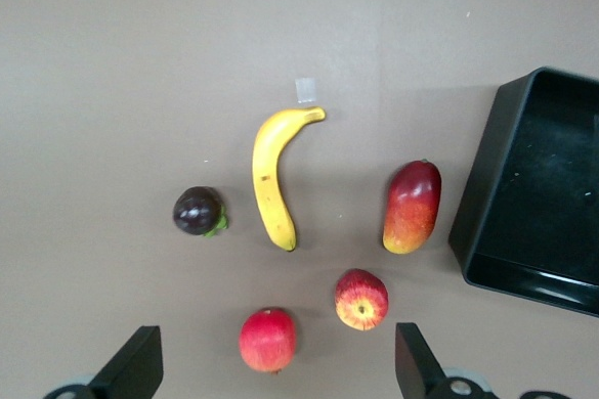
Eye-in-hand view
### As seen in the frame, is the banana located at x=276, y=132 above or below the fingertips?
In the frame, the banana located at x=276, y=132 is above the fingertips.

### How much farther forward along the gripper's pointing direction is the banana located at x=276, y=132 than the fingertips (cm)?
Approximately 32.3 centimeters.

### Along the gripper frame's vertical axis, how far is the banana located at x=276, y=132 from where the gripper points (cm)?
Go 9.6 centimeters up.

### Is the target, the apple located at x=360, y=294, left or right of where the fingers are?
Pretty sure it's right.

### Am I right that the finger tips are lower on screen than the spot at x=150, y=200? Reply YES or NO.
YES.

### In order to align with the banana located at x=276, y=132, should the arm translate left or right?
Left, that's it.

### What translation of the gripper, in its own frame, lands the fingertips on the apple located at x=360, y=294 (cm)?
Go 7.7 centimeters right, 10.1 centimeters down and 31.4 centimeters forward.

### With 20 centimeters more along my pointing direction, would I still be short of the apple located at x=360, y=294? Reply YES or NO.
YES.

